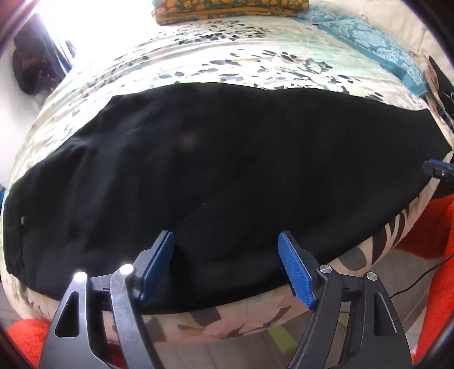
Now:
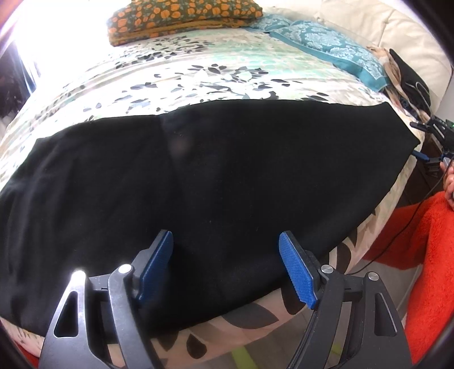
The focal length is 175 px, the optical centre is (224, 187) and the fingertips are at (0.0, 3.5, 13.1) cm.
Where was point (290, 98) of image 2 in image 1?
[357, 95]
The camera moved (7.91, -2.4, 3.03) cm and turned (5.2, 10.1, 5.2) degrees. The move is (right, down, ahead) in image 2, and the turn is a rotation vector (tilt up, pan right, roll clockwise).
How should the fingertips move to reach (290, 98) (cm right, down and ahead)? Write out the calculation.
Same point in image 1: (357, 95)
Lens distortion: too large to triangulate
Estimated depth ≈ 23.7 cm
Right of the camera ≈ 10.4 cm
Down from the camera ≈ -14.2 cm
From the fingertips = (right, down, depth) - fingertips = (10.4, -14.2, 23.7) - (0.0, 3.5, 13.1) = (10.4, -17.7, 10.6) cm
Between the fingers? no
